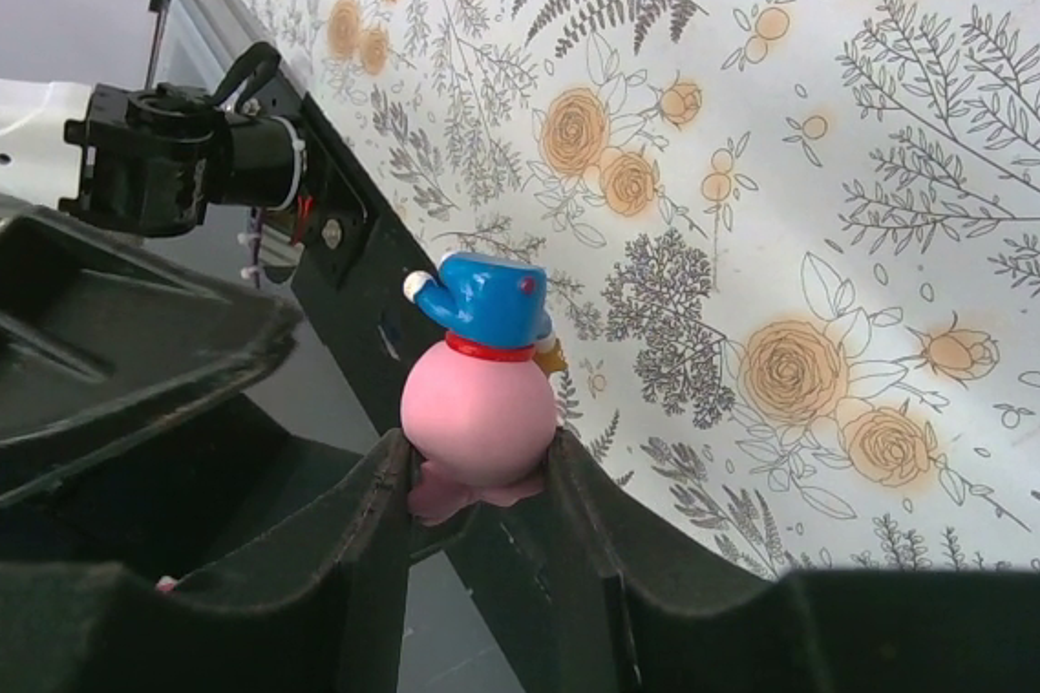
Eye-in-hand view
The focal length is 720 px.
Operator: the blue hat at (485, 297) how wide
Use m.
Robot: 0.015 meters
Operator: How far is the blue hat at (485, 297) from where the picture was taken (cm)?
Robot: 12.8 centimeters
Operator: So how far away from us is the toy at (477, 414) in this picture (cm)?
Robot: 12.6 centimeters
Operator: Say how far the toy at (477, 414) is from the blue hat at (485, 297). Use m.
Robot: 0.021 meters
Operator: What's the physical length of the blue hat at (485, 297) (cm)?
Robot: 2.4 centimeters
